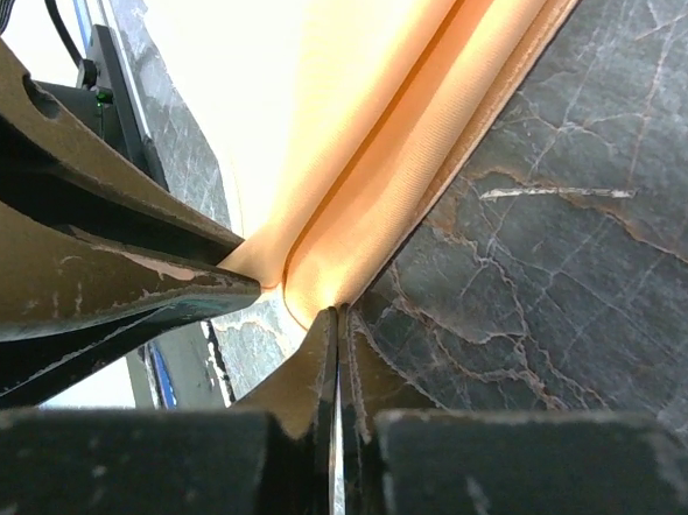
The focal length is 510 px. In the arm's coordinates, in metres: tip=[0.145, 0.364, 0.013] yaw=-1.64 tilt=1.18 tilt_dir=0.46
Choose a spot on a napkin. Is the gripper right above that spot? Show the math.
Napkin: at (226, 85)
Where the gripper would land: (338, 318)
Error right in the picture ≈ -0.087 m
Error up in the picture ≈ 0.097 m
Picture right, in the arm's axes = (cos(yaw), sin(yaw)) = (cos(-1.64), sin(-1.64)) = (-0.069, -0.998)
Picture up, in the arm's axes = (-sin(yaw), cos(yaw)) = (0.998, -0.069)
Move = error right × picture right + error up × picture up = -0.087 × (-0.069, -0.998) + 0.097 × (0.998, -0.069) = (0.103, 0.080) m
Goal = tip + move = (0.145, 0.364) + (0.103, 0.080) = (0.248, 0.444) m
Length of the move = √(0.103² + 0.080²) = 0.130 m
Lined up (within 0.02 m)? 0.130 ≥ 0.02, so no
